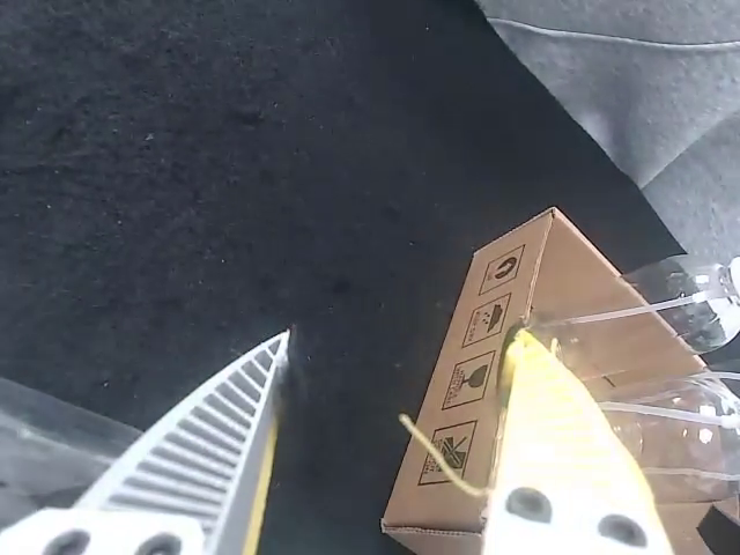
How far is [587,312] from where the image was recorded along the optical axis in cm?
26.8

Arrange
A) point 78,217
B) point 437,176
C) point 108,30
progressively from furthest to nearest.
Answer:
1. point 437,176
2. point 108,30
3. point 78,217

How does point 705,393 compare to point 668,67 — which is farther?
point 668,67

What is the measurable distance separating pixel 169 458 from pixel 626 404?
0.555 ft

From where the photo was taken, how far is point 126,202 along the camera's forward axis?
0.18 metres

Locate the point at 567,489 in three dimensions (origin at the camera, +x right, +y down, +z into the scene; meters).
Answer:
(0.032, 0.034, 0.081)

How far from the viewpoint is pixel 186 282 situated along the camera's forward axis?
18.6cm

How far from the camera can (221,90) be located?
0.750 feet

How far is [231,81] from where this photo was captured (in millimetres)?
234

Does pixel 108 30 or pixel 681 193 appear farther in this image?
pixel 681 193

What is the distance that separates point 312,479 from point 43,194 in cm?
13.0

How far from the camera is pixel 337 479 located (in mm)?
188

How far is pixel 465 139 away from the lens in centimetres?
32.0

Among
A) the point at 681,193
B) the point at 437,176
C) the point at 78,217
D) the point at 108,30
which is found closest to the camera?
the point at 78,217

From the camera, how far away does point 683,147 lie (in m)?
0.39

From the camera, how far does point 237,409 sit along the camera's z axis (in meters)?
0.10

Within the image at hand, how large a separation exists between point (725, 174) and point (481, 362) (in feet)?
1.05

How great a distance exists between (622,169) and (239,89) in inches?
12.85

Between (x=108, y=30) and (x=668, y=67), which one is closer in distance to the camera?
(x=108, y=30)

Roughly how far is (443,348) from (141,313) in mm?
129

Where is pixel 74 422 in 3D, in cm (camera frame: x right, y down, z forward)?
(-8.1, 4.4, 15.1)

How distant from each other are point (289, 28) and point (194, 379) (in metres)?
0.19

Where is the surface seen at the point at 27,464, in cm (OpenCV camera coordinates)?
(-8.8, 5.2, 14.0)
